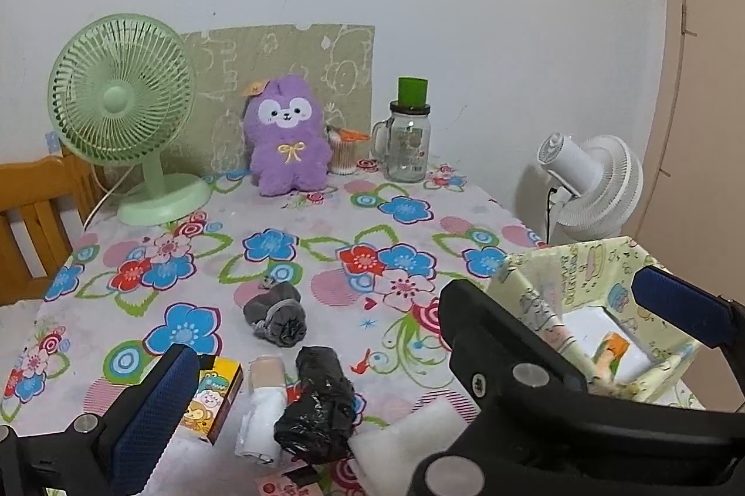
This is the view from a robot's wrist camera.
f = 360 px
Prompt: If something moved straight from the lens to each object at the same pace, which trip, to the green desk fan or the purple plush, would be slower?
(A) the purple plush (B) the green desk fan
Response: A

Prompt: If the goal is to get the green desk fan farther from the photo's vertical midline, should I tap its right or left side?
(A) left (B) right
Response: B

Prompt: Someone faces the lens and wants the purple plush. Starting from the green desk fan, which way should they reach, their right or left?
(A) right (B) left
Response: B

